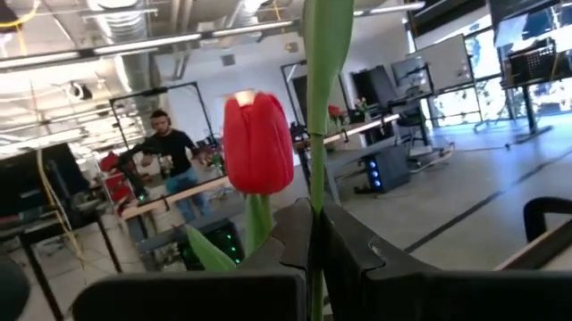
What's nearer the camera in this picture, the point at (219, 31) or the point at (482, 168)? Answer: The point at (482, 168) sits closer.
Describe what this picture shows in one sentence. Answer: A dark gripper holds a green stem beside a red tulip, with a person and desks in a large workspace behind.
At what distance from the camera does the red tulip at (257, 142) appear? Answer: Looks like 0.13m.
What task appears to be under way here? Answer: The gripper seems to be picking up or arranging tulips.
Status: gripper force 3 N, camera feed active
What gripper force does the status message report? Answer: The reported gripper force is 3 N.
